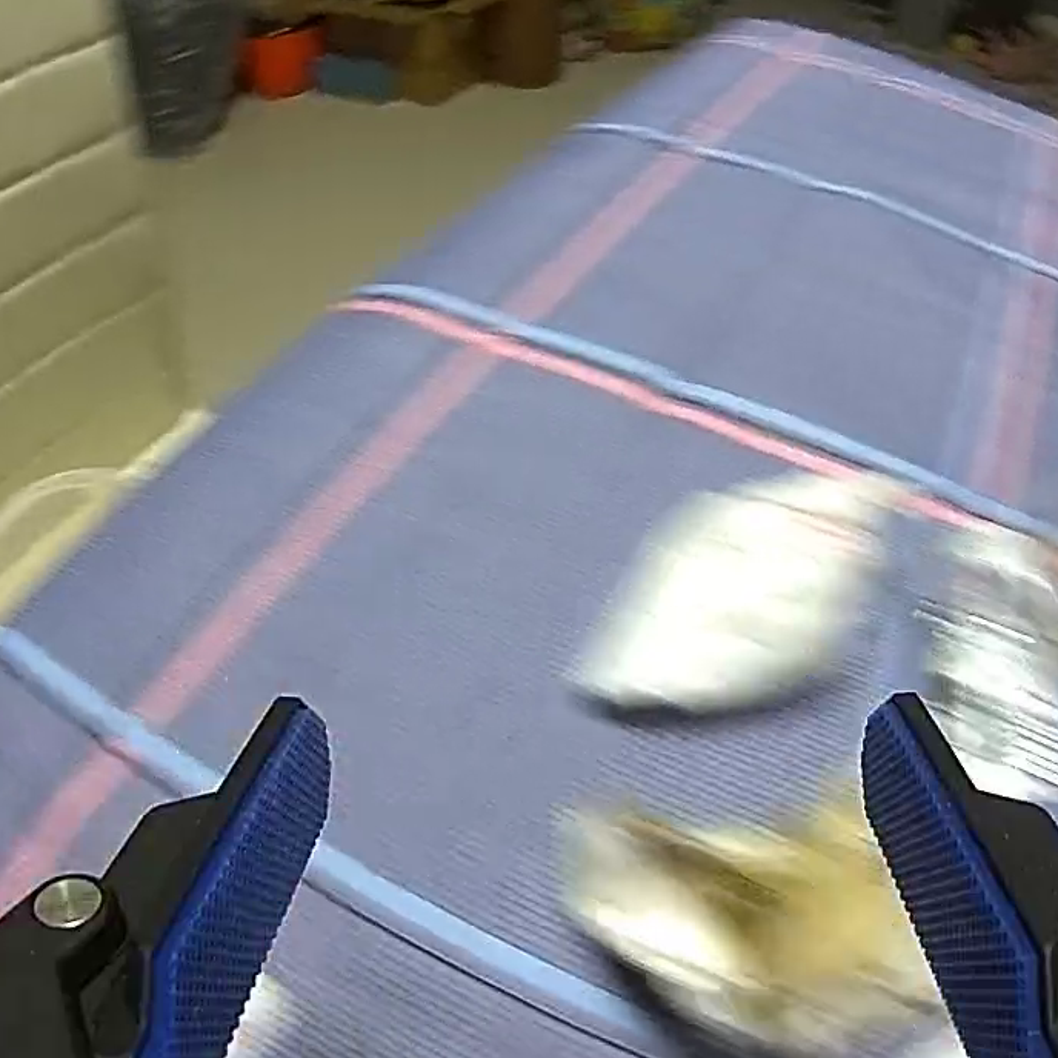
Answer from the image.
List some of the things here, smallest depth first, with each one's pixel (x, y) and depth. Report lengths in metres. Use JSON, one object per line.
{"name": "white round object", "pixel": [746, 595], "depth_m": 0.206}
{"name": "orange bucket", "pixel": [280, 63], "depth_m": 2.092}

